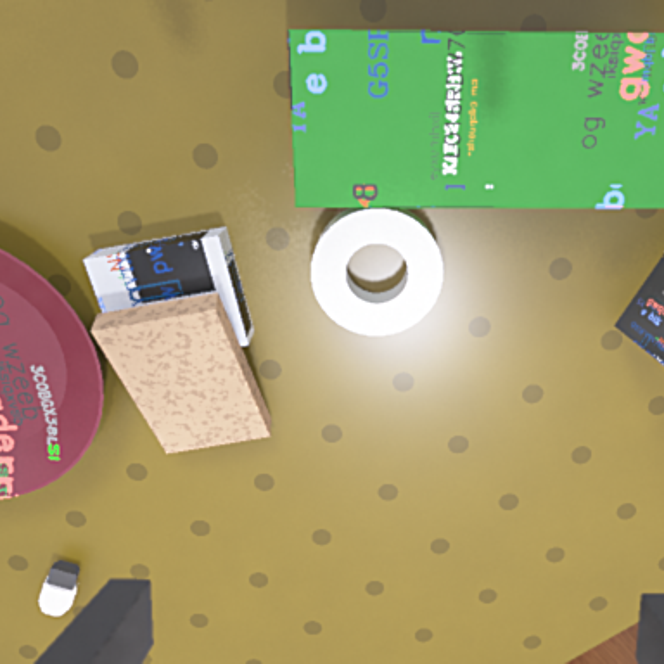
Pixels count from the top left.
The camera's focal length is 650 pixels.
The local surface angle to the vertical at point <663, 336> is 21 degrees.
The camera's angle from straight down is 22 degrees.
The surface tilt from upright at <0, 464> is 57 degrees.
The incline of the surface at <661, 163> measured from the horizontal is 0 degrees.
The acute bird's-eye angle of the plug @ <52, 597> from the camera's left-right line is 68 degrees.
